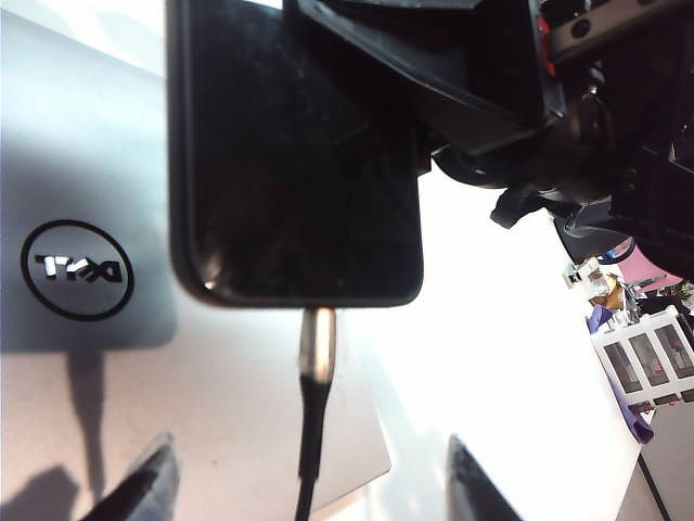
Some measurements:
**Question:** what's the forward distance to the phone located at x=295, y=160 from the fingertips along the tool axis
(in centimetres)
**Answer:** Still 6.0 centimetres.

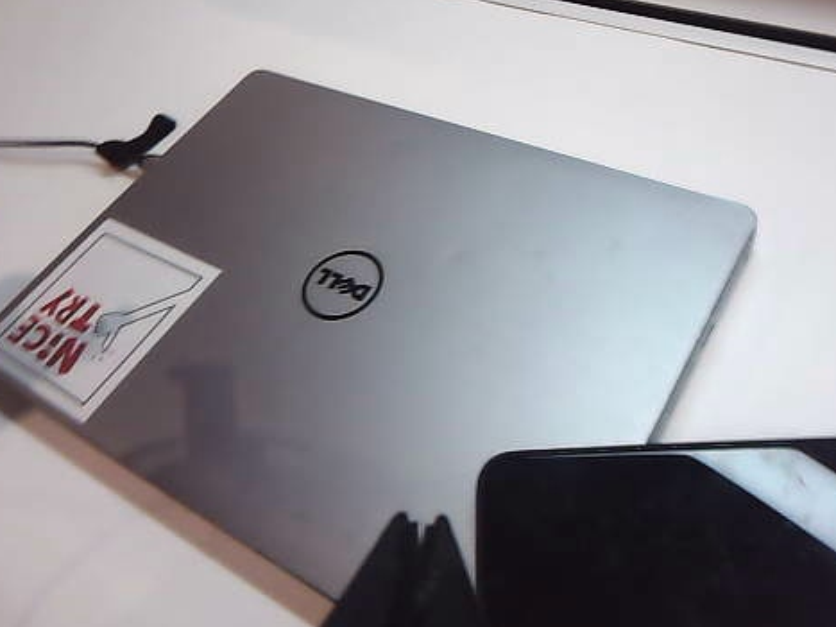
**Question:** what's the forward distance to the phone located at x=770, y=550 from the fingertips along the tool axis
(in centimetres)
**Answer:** Still 11.8 centimetres.

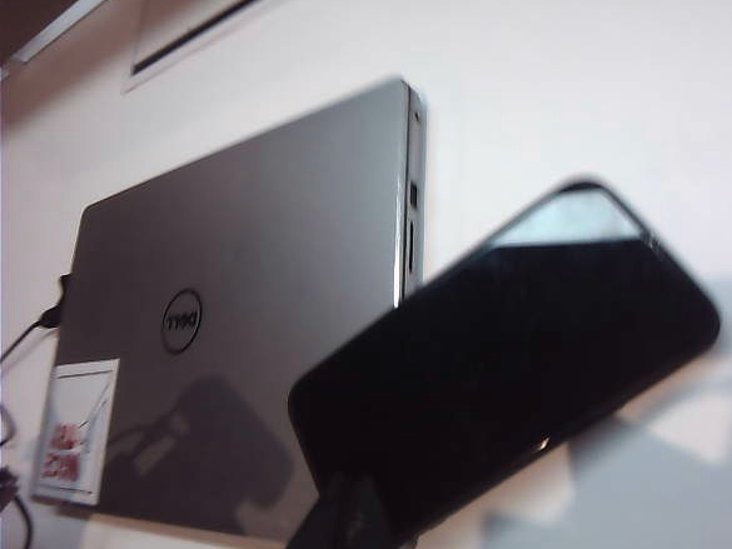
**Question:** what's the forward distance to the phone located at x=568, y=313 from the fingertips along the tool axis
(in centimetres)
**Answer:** Still 10.6 centimetres.

